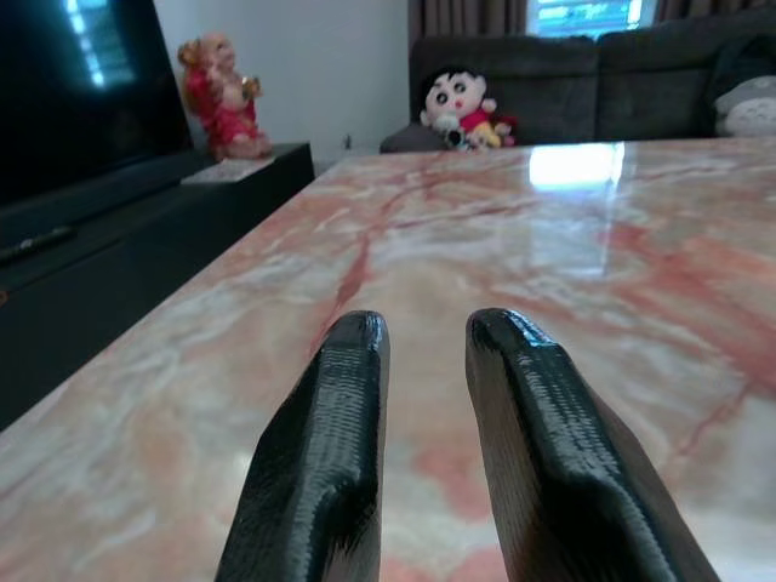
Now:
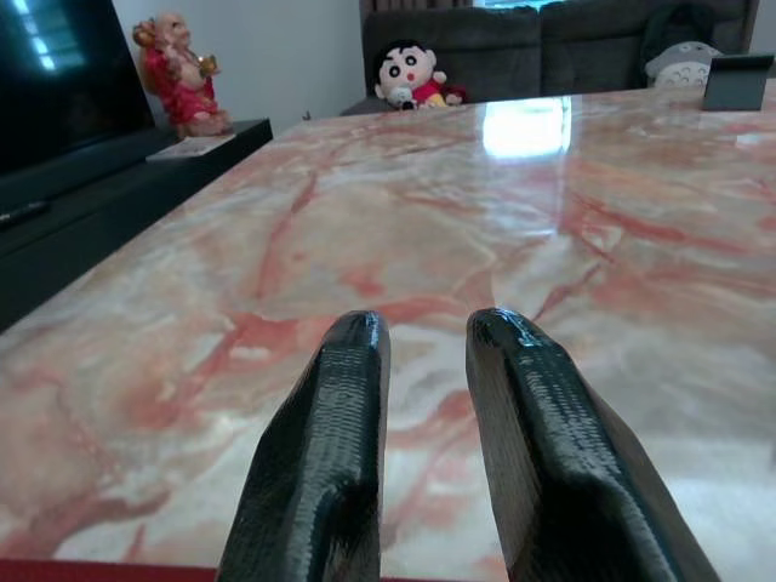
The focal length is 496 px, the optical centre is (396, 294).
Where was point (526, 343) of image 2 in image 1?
on the gripper
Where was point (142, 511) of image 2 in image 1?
out of view
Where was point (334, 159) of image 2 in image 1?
[388, 216]
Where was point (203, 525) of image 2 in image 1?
out of view
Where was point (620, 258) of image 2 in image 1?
out of view
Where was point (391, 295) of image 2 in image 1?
hidden
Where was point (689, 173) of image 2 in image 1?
out of view
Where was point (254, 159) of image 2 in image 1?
[292, 208]
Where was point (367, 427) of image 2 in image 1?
on the gripper
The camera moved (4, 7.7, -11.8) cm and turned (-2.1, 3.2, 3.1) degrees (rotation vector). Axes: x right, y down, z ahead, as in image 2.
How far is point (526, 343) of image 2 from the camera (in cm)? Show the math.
In image 1: it moves with the camera, so can't triangulate
Depth by eye ~ 7.9 cm
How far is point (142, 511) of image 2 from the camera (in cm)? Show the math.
In image 1: out of view, so can't triangulate
Depth by eye ~ 19.9 cm
